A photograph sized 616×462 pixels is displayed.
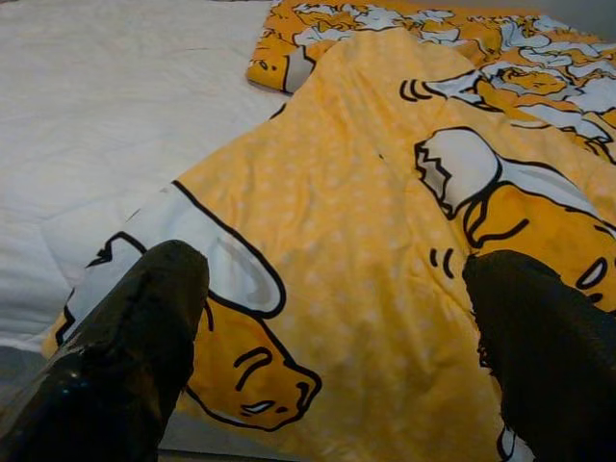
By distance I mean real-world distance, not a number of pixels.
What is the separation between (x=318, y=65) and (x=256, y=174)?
0.752 ft

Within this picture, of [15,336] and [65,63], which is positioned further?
[65,63]

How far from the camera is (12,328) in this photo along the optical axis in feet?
1.205

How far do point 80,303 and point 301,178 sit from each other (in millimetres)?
224

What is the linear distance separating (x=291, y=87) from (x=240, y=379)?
1.426 feet

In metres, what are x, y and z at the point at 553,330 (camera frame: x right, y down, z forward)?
(0.044, 0.018, 0.070)

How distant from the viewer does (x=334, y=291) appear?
31.1 centimetres

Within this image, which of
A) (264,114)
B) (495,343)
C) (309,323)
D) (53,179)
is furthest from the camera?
(264,114)

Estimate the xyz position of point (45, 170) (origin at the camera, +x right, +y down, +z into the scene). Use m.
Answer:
(-0.296, -0.064, 0.429)

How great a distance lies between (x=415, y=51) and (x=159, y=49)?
511mm

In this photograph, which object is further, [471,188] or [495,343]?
[471,188]

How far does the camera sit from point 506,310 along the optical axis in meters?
0.085

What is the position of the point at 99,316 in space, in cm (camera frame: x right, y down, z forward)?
(-3.7, 1.5, 6.7)

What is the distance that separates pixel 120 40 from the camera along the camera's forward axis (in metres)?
0.797

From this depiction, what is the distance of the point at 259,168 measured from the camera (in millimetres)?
393

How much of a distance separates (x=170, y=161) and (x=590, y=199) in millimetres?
436

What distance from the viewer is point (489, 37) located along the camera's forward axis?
0.811m

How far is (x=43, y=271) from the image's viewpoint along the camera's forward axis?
1.165 ft

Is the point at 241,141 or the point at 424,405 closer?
the point at 424,405

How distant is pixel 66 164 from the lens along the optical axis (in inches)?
17.29

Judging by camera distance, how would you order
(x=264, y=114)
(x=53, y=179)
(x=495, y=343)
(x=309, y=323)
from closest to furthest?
(x=495, y=343) < (x=309, y=323) < (x=53, y=179) < (x=264, y=114)

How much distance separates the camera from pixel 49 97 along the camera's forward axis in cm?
57.3

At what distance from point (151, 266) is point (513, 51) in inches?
37.78
